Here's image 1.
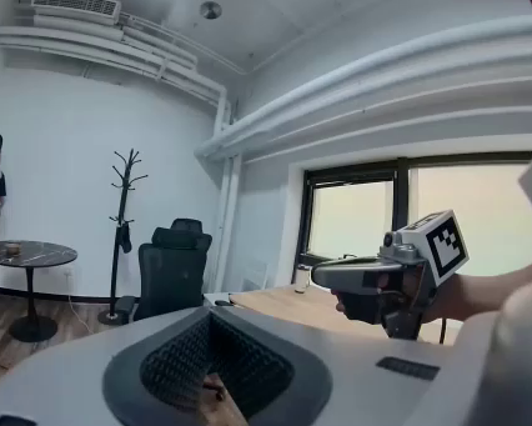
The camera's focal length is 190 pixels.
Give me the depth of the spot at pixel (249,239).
2.1 m
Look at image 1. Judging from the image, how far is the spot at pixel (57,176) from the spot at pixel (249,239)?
2.2 m
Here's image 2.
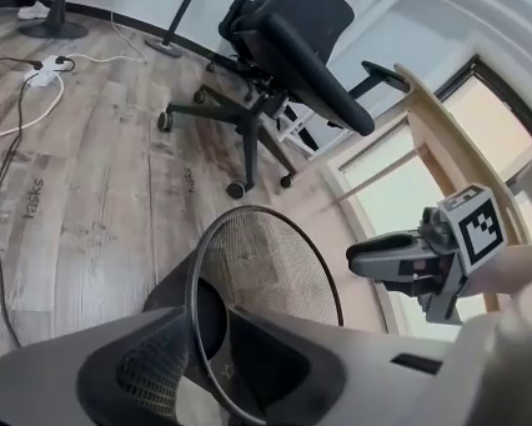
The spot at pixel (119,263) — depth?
0.3 m
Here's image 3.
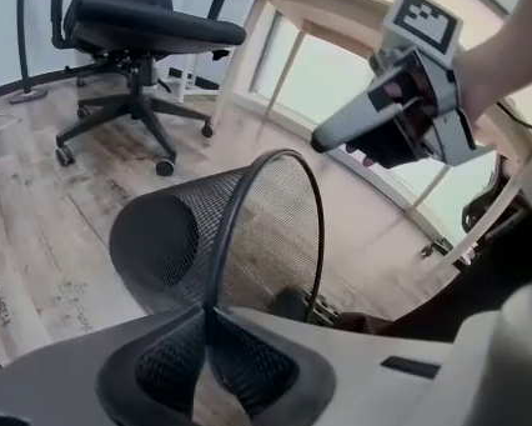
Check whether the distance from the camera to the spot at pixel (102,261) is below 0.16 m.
nope
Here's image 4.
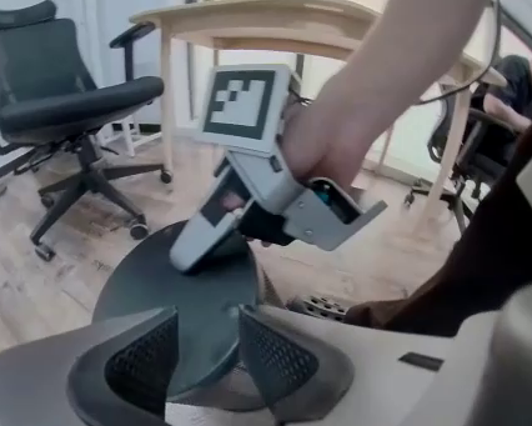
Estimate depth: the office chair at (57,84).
0.4 m
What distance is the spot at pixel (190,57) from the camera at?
1.3 m
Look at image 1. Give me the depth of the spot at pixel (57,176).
1.1 m
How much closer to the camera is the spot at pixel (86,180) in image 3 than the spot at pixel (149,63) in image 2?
0.4 m
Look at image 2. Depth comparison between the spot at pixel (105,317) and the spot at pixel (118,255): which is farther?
the spot at pixel (118,255)
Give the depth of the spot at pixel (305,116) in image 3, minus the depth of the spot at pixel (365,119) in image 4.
1.5 m
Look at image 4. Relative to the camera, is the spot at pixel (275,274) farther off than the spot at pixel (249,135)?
yep
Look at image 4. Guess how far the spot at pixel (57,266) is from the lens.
0.3 m
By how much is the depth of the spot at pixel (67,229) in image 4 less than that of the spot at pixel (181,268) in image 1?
0.8 m
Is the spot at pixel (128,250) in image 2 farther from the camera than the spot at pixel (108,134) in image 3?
nope
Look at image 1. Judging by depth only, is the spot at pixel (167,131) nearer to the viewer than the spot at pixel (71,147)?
nope
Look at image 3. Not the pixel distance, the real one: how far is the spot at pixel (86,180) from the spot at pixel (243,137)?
0.8 m
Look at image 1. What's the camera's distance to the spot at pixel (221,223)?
2.2 m
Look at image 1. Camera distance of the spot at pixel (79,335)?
0.9 m
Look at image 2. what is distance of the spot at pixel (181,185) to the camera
0.5 m
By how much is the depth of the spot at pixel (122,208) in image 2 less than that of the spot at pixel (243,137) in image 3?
0.7 m
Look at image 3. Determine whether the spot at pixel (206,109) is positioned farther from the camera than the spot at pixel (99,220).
yep
